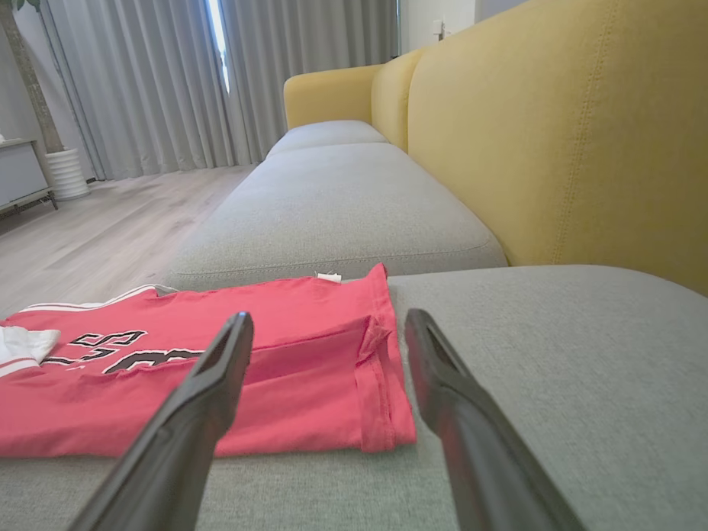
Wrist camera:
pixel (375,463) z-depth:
7.6 in
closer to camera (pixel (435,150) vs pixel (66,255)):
Pixel (435,150)
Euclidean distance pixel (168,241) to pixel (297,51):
89.2 in
